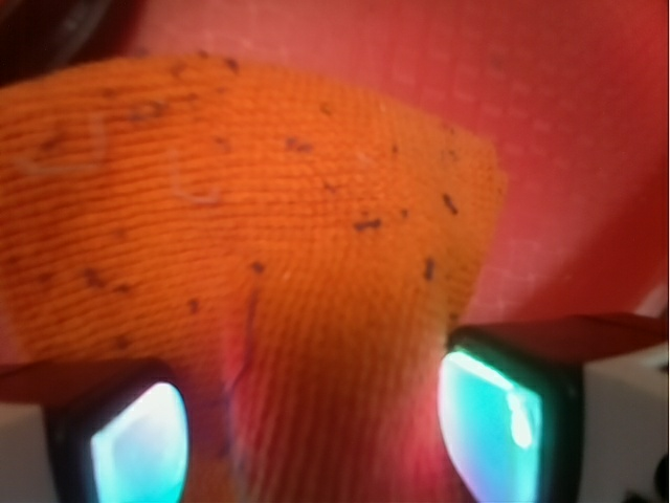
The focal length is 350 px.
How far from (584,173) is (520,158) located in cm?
2.2

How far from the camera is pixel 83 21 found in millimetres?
61

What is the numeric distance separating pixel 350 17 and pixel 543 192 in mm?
68

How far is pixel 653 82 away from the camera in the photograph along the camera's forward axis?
3.81 inches

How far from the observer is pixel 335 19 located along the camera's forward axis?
0.254 feet

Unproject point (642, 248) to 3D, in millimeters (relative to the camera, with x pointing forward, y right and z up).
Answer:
(96, 99, 2)

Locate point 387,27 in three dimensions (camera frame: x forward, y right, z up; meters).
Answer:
(0.080, 0.017, 0.055)

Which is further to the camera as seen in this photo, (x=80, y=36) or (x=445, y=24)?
(x=445, y=24)

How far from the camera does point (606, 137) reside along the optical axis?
3.70 inches

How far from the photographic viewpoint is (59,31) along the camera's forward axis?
2.28 inches

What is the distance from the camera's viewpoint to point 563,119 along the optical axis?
0.298ft

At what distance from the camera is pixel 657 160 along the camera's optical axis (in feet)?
0.320

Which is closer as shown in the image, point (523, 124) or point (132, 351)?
point (132, 351)

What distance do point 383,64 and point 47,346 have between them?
9.1cm

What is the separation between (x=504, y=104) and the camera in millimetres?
87

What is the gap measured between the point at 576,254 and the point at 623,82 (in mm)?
56

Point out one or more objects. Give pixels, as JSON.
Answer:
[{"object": "cloth", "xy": [262, 262]}]
